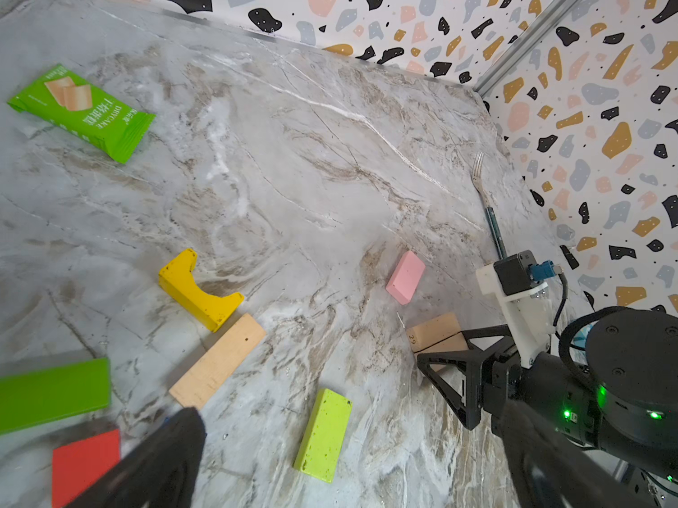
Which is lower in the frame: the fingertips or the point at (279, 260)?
the fingertips
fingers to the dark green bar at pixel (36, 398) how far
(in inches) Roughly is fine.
8 in
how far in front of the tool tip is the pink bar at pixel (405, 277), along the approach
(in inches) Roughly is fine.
10 in
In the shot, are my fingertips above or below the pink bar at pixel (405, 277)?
below
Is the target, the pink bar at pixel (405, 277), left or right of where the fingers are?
right
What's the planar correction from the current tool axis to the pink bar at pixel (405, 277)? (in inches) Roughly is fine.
3 in right; 4 in down
